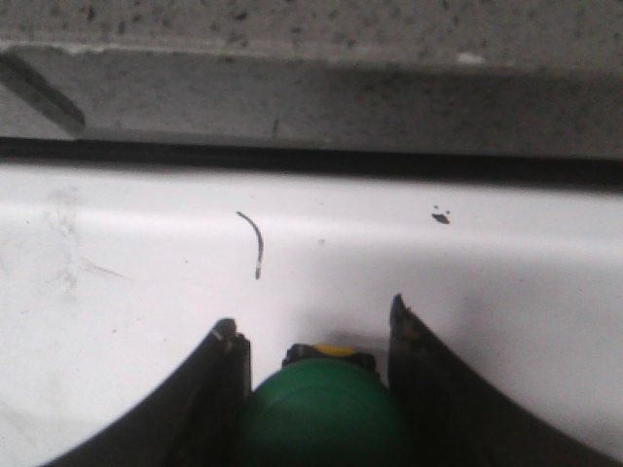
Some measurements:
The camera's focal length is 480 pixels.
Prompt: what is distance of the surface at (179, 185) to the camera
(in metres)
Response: I'd say 0.195m.

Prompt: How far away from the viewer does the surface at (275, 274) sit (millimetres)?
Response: Approximately 184mm.

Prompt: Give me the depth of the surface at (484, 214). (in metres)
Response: Roughly 0.184m from the viewpoint.

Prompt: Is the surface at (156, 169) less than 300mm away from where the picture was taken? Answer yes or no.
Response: Yes.

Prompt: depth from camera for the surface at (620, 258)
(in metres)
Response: Around 0.177m.

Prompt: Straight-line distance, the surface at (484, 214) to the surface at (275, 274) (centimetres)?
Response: Looks like 8.3cm.

